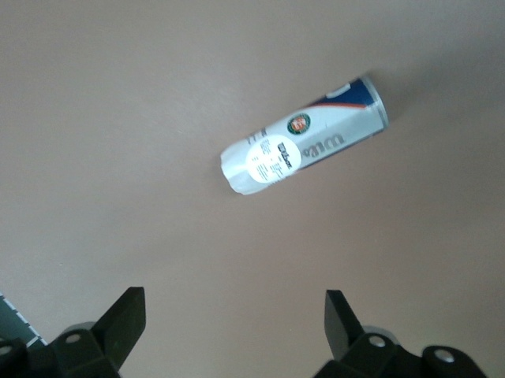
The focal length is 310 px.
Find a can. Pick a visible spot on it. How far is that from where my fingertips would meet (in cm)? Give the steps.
Where the fingertips would meet: at (235, 307), depth: about 16.4 cm
Can: at (304, 147), depth: about 37.7 cm
Forward = object depth - fingertip depth = 37.7 - 16.4 = 21.3 cm
Right of the fingertips: about 7.1 cm
Down from the fingertips: about -11.7 cm
Straight-line distance = sqrt(forward^2 + right^2 + down^2) = sqrt(21.3^2 + 7.1^2 + (-11.7)^2) = 25.3 cm
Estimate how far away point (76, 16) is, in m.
0.424
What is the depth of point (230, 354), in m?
0.612
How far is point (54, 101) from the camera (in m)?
0.471
